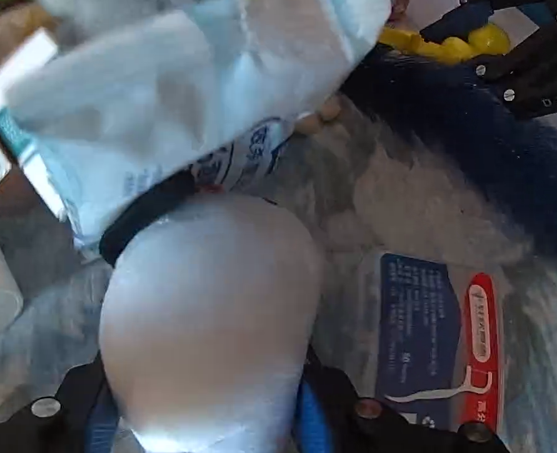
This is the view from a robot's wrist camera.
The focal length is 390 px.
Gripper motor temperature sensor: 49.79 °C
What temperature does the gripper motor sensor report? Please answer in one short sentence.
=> The gripper motor sensor reports 49.79 °C.
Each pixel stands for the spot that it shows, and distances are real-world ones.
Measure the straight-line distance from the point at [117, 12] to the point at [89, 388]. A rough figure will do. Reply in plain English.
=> About 11 cm apart.
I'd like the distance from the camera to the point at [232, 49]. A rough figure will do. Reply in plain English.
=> Roughly 7 cm.
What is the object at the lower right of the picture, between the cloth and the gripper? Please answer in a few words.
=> A box of dental floss picks
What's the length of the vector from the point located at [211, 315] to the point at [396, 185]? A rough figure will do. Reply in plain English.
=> Best guess: 12 cm.
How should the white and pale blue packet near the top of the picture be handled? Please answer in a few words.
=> Grip gently to avoid tearing it.
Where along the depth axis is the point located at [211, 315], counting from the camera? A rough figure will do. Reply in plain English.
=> Close to 9 cm.
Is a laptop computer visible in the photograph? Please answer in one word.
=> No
